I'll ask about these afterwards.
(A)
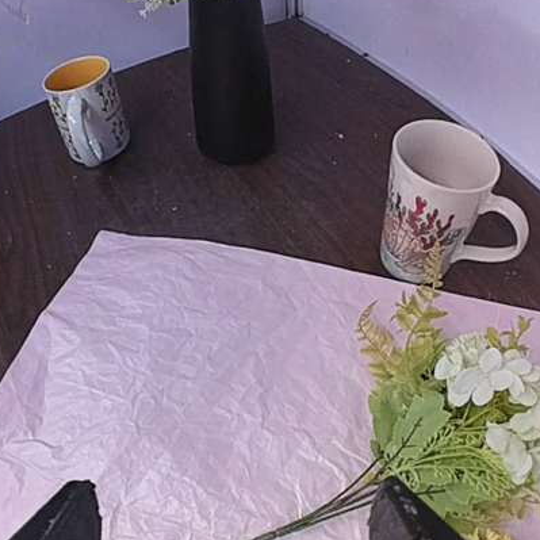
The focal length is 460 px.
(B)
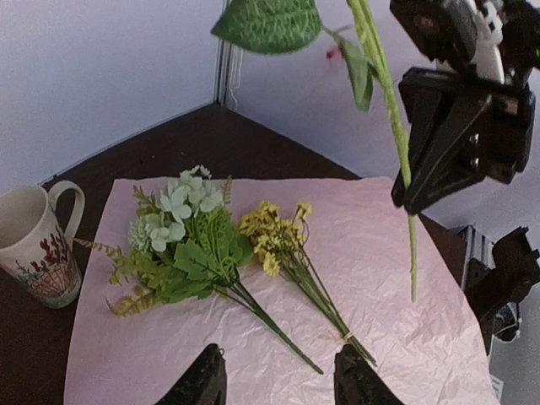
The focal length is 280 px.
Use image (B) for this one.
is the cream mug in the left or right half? left
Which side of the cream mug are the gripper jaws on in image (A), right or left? left
